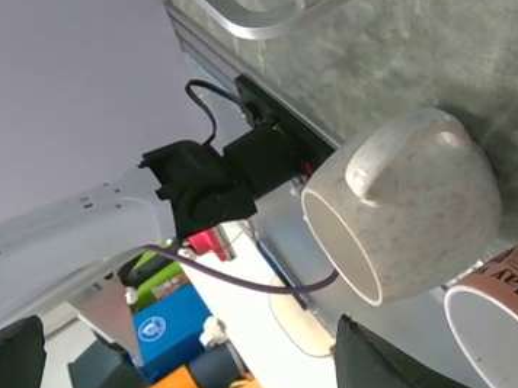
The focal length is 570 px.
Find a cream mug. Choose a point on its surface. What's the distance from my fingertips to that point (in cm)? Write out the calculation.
Where the fingertips would meet: at (186, 329), depth ≈ 14.9 cm
Cream mug: at (402, 209), depth ≈ 27.7 cm
Forward = object depth - fingertip depth = 27.7 - 14.9 = 12.8 cm
Right of the fingertips ≈ 10.0 cm
Down from the fingertips ≈ -4.2 cm
Total distance = √(forward² + right² + down²) = √(12.8² + 10.0² + (-4.2)²) = 16.8 cm
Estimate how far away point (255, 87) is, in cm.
57.8
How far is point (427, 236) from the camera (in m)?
0.282
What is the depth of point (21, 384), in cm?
12.8
